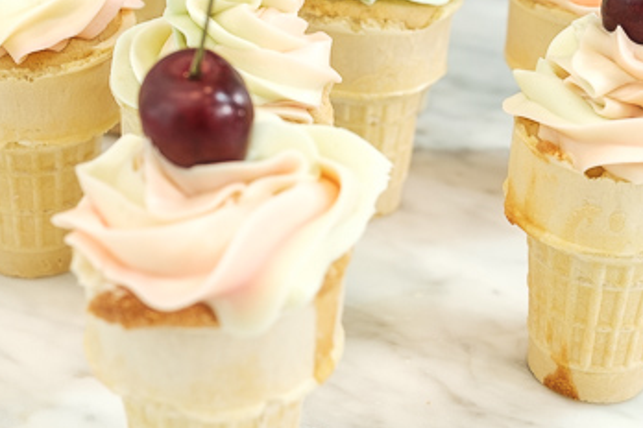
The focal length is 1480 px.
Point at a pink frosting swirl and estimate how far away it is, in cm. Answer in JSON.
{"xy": [226, 220], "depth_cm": 30.6}
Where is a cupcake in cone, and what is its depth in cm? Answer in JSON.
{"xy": [621, 172], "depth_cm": 36.6}
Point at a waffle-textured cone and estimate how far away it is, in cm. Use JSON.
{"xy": [215, 416], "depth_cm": 31.5}
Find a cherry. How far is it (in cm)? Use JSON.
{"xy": [198, 96], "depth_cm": 30.9}
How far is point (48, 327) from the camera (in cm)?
40.7
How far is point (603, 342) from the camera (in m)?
0.379
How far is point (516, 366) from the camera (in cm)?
40.2
